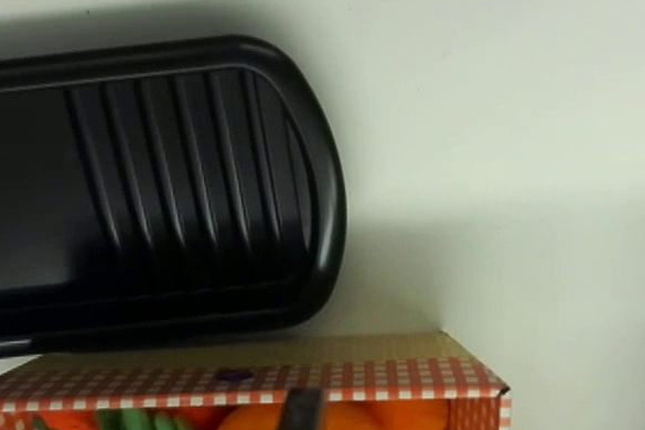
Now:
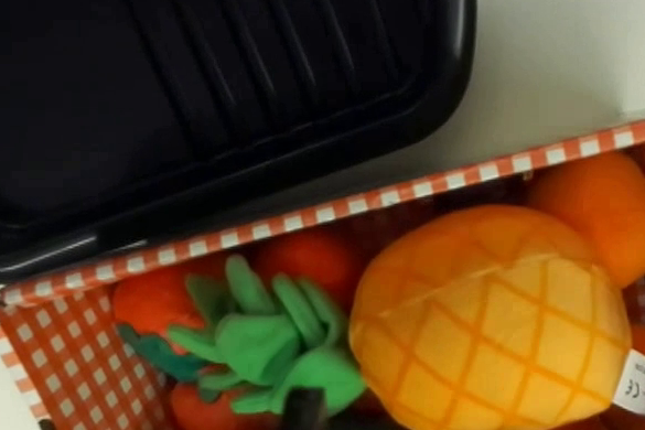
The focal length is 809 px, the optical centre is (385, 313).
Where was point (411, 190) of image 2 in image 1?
[258, 399]
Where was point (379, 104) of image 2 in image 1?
[265, 289]
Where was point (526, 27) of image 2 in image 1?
[382, 259]
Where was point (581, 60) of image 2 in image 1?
[417, 289]
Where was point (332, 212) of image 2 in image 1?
[201, 400]
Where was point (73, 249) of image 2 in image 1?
[9, 345]
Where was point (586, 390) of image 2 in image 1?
out of view
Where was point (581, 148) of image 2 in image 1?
[376, 394]
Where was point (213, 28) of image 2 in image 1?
[152, 211]
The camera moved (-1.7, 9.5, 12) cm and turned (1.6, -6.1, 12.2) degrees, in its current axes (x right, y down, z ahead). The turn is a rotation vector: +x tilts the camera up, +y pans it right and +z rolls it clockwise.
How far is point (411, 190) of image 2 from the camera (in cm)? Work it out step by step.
Match in image 1: (258, 399)
Lens distortion: small
With the camera's turn undone = (258, 399) rotated by (-1.6, 6.1, -12.2) degrees = (367, 437)
Disparity in y = 437 - 190 = 247 px
Pixels from centre = 437 - 313 = 124 px
Depth = (focal length * move down - pixels from centre * move ahead) / disparity = (809 * 9.5 - 124 * 12) / 247 = (7685.5 - 1488) / 247 = 6197.5 / 247 = 25.1 cm
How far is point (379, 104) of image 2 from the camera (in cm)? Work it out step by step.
Match in image 1: (265, 289)
Lens distortion: small
With the camera's turn undone = (265, 289) rotated by (-1.6, 6.1, -12.2) degrees = (351, 328)
Disparity in y = 328 - 104 = 224 px
Pixels from centre = 328 - 313 = 15 px
Depth = (focal length * move down - pixels from centre * move ahead) / disparity = (809 * 9.5 - 15 * 12) / 224 = (7685.5 - 180) / 224 = 7505.5 / 224 = 33.5 cm
